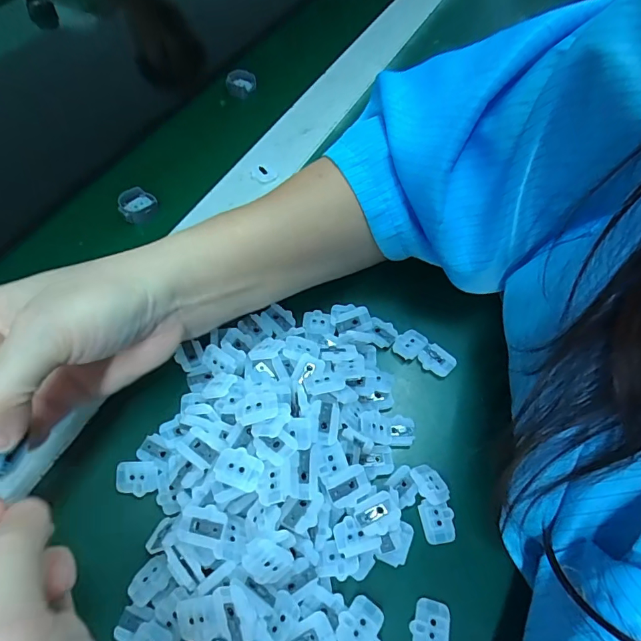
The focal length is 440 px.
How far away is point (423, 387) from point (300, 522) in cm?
11.6

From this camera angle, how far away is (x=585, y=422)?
0.595 feet

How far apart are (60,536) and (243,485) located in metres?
0.117

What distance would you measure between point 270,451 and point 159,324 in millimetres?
79

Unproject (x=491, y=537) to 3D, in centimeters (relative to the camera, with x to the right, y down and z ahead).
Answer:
(8.8, 11.2, 22.7)

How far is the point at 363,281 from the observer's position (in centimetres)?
30.0

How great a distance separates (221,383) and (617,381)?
0.187 meters

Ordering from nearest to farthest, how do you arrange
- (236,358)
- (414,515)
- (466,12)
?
(414,515), (236,358), (466,12)

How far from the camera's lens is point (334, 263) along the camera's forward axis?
0.266 m

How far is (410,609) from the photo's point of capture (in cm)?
21.0

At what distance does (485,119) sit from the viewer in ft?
0.803

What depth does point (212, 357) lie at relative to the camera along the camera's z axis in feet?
0.854

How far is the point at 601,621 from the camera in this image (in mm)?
144

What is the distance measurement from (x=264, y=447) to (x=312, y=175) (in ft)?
0.508

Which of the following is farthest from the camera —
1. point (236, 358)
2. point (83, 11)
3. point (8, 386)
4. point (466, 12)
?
point (83, 11)

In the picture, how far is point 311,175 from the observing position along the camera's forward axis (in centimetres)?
25.9

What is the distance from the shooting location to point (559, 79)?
0.206m

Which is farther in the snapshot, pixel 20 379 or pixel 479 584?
pixel 479 584

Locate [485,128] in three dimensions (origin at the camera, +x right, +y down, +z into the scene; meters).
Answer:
(0.090, -0.105, 0.246)

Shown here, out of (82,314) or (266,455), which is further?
(266,455)

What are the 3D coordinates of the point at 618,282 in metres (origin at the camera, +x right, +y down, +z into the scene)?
(0.109, -0.014, 0.165)

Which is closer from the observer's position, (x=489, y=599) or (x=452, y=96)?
(x=489, y=599)

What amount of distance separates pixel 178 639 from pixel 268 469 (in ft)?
0.266
